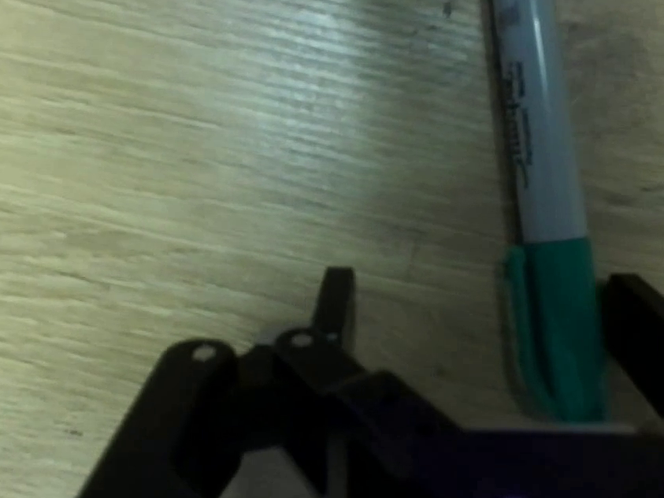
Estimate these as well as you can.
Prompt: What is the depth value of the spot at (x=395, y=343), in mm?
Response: 163 millimeters

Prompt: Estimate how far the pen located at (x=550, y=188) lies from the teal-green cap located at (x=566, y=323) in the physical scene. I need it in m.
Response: 0.034 meters

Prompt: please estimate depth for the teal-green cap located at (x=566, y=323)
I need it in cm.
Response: 14.3 centimeters

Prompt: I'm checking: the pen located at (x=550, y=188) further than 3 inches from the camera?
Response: yes

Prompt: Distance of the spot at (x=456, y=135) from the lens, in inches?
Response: 6.3 inches

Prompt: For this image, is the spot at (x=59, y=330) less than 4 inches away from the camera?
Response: no

